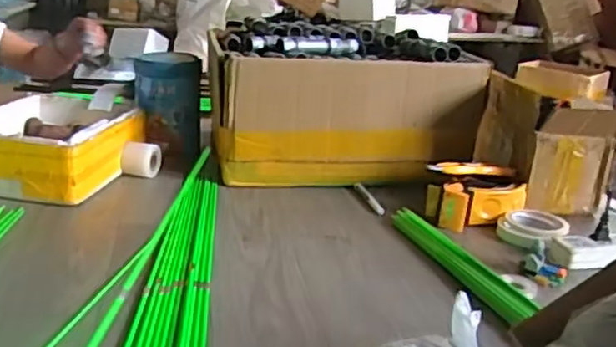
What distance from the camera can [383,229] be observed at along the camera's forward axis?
988 millimetres

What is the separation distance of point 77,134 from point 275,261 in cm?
38.1

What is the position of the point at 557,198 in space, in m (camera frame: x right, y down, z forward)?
(0.397, 0.040, 1.055)

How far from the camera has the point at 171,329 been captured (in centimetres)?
69.7

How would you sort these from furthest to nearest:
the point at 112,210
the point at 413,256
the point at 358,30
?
the point at 358,30, the point at 112,210, the point at 413,256

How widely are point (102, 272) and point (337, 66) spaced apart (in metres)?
0.50

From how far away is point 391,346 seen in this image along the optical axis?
1.896 ft

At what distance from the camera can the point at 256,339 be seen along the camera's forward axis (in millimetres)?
701

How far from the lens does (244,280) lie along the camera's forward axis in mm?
819

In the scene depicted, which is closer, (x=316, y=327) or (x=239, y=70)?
(x=316, y=327)

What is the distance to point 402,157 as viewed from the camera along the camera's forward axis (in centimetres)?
113.9

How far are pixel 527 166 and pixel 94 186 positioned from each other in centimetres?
69.5

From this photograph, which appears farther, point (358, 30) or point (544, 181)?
point (358, 30)

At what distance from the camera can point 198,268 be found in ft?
2.73

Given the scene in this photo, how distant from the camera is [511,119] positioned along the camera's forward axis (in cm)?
109.5

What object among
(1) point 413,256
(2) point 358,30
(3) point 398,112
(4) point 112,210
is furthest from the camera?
(2) point 358,30

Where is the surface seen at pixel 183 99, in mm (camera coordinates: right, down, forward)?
(-231, -136, 1216)

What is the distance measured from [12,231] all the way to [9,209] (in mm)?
88

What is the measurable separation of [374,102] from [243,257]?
14.68 inches

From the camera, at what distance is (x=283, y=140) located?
1104 millimetres

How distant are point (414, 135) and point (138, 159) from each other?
0.47 meters

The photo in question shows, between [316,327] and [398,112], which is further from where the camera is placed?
[398,112]

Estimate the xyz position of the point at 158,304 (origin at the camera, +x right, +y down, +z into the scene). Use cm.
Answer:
(-16.9, 14.8, 74.6)
